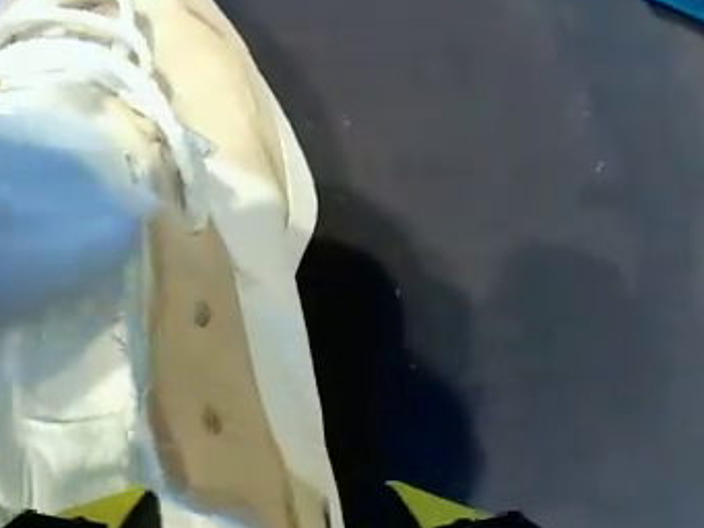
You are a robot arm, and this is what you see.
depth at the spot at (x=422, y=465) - 16 cm
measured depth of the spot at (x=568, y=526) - 17 cm
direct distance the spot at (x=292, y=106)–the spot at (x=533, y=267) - 12 cm
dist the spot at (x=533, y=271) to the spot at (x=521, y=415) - 6 cm
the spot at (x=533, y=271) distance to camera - 17 cm
